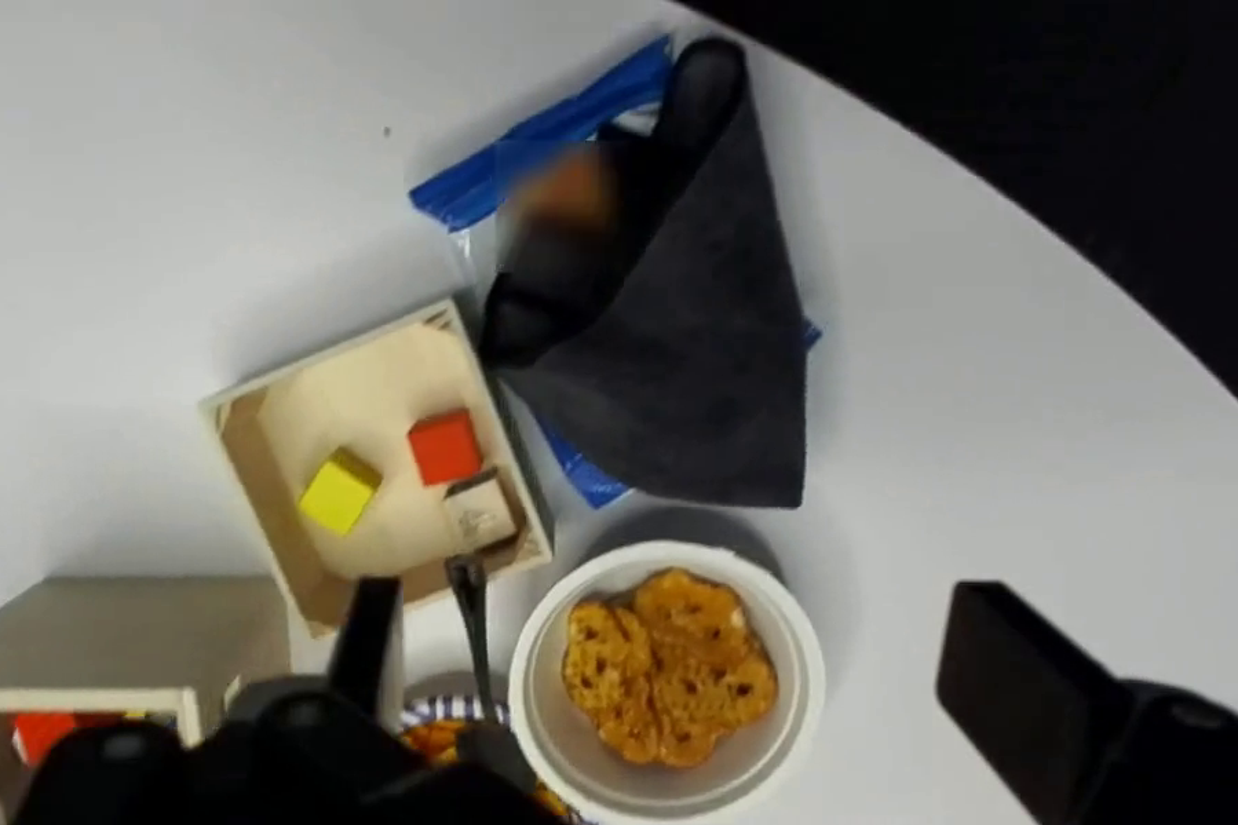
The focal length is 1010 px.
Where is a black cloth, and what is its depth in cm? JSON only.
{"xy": [703, 360], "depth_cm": 43.2}
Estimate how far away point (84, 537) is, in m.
0.566
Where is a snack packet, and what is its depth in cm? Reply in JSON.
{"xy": [543, 137], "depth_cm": 48.0}
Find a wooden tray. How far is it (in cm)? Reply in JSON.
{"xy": [303, 415], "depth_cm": 53.5}
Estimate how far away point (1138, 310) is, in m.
0.489
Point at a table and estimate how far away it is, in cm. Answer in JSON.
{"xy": [42, 276], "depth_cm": 52.9}
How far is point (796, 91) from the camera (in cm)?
47.7
